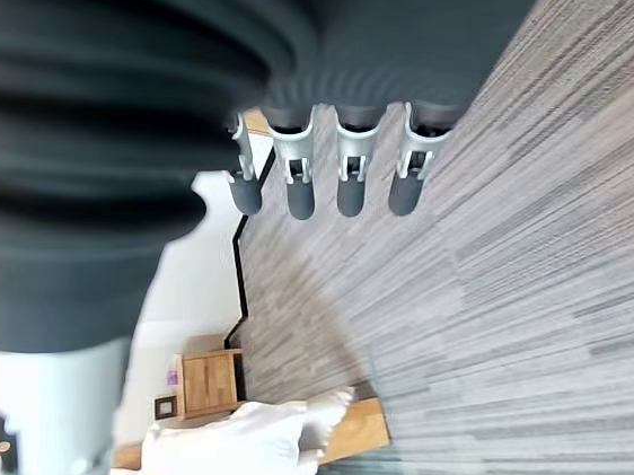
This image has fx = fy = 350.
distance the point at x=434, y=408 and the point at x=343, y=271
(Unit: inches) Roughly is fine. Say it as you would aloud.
eighteen inches
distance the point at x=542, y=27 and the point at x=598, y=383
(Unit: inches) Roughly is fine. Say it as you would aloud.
twenty-three inches
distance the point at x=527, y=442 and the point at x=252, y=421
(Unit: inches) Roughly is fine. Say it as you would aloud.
twenty-two inches
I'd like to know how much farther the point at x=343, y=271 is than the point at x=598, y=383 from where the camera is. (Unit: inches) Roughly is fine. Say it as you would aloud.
twenty-one inches
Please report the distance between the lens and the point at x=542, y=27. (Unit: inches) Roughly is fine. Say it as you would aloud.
twenty-five inches
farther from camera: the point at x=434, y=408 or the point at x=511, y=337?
the point at x=434, y=408
